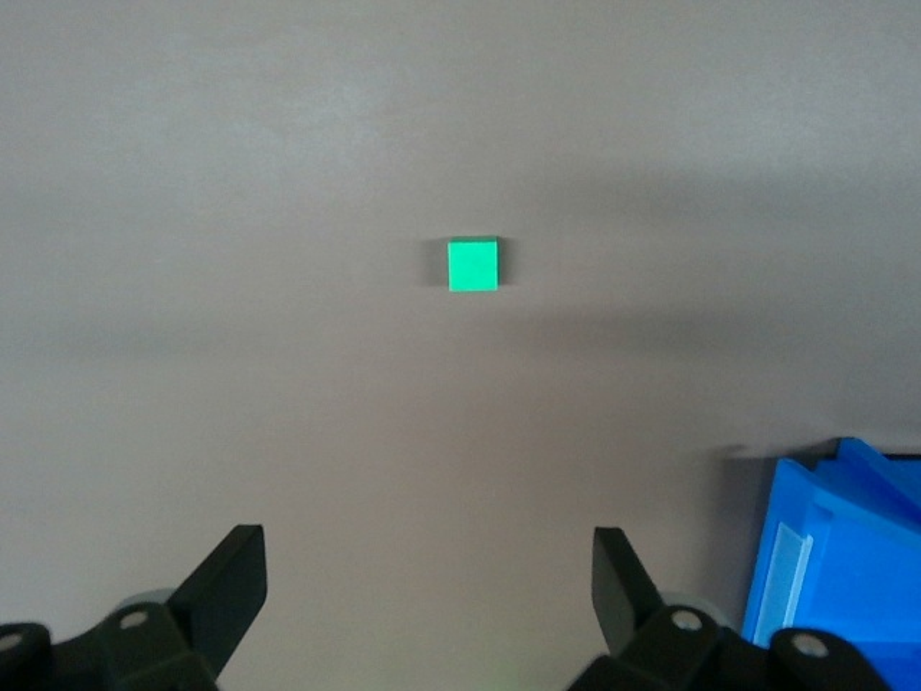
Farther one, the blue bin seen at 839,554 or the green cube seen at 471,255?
The blue bin
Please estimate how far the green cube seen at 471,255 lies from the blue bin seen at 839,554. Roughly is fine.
17 inches
